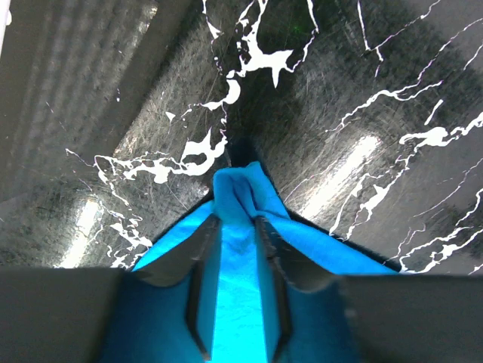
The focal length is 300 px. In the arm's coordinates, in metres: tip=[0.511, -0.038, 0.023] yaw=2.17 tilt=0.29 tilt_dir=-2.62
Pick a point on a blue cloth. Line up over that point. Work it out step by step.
Blue cloth: at (245, 194)
Going straight down, the gripper lands at: (238, 222)
Offset right in the picture: about 0.002 m
Offset up in the picture: about 0.016 m
Picture right, in the arm's axes = (cos(yaw), sin(yaw)) = (cos(2.17), sin(2.17)) = (-0.564, 0.826)
Picture up, in the arm's axes = (-sin(yaw), cos(yaw)) = (-0.826, -0.564)
Move = offset right * picture right + offset up * picture up = 0.002 * (-0.564, 0.826) + 0.016 * (-0.826, -0.564) = (-0.014, -0.007) m
Goal = tip + move = (0.511, -0.038) + (-0.014, -0.007) = (0.497, -0.045) m
Distance to move = sqrt((-0.014)^2 + (-0.007)^2) = 0.016 m
Lined up before the move (within 0.02 m)? 0.016 < 0.02, so yes
